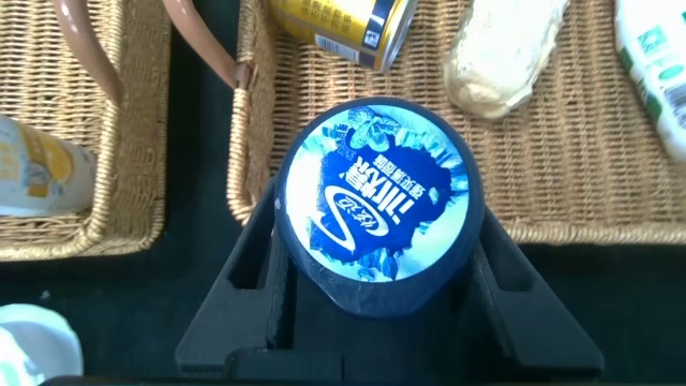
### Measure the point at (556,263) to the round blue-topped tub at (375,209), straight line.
About 227 mm.

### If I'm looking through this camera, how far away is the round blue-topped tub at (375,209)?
About 74 mm.

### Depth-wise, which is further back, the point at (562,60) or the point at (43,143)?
The point at (562,60).

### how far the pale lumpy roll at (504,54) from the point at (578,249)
About 146 mm.

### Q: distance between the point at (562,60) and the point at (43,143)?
About 353 mm.

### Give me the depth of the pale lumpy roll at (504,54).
About 213 mm.

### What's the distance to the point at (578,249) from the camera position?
About 245 mm.

